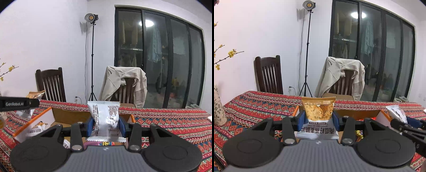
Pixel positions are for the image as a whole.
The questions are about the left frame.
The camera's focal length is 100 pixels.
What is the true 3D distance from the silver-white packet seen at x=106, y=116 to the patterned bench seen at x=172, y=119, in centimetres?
44.4 centimeters
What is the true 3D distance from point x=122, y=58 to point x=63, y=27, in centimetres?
127.6 centimeters
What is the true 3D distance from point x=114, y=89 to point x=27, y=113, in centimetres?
105.0 centimeters
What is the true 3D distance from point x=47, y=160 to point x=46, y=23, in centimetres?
112.4 centimeters
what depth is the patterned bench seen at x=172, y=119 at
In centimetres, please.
40.5 centimeters
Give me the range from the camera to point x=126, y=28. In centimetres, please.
163.5 centimeters
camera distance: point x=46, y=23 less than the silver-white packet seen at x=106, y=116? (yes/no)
No
